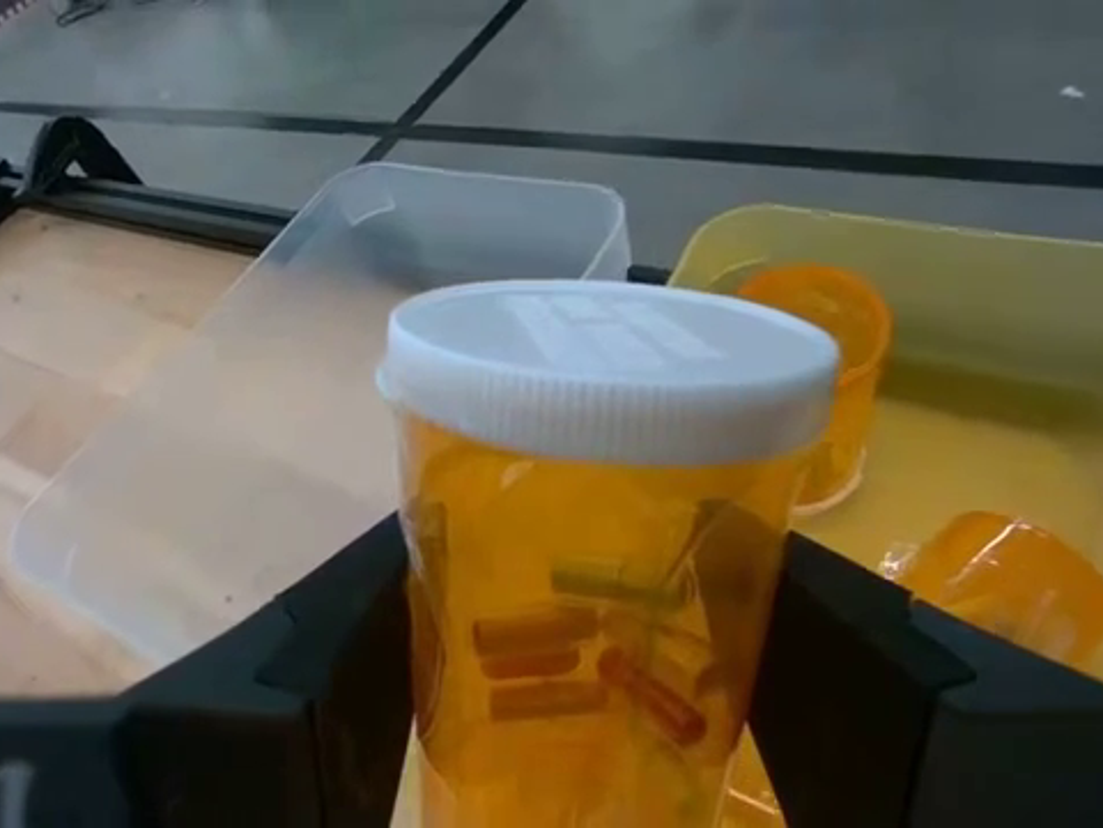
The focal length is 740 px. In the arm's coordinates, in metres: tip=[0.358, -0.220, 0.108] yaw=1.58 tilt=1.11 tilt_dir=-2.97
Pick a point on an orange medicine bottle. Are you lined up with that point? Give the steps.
Orange medicine bottle: at (591, 548)
Going straight down, the gripper lands at: (593, 542)
Gap right in the picture ≈ 0.007 m
Gap up in the picture ≈ -0.022 m
Picture right, in the arm's axes = (cos(yaw), sin(yaw)) = (cos(1.58), sin(1.58)) = (-0.009, 1.000)
Picture up, in the arm's axes = (-sin(yaw), cos(yaw)) = (-1.000, -0.009)
Move = gap right × picture right + gap up × picture up = 0.007 × (-0.009, 1.000) + (-0.022) × (-1.000, -0.009) = (0.022, 0.007) m
Target = tip + move = (0.358, -0.220) + (0.022, 0.007) = (0.380, -0.213) m
Length of the move = √(0.022² + 0.007²) = 0.023 m
Lined up (within 0.02 m)? 0.023 ≥ 0.02, so no
